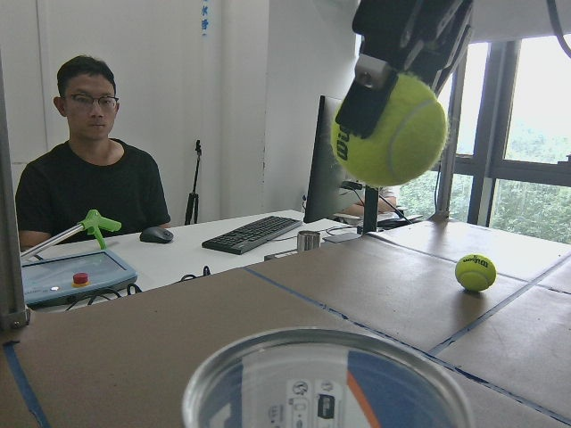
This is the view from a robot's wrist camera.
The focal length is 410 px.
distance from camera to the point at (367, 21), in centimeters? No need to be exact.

28 centimeters

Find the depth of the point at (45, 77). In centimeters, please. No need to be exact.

197 centimeters

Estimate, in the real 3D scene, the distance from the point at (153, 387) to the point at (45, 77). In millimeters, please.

2016 millimeters

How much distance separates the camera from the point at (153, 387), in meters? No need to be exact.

0.44 meters

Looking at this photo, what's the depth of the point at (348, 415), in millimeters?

412 millimeters

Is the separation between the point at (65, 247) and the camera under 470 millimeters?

No

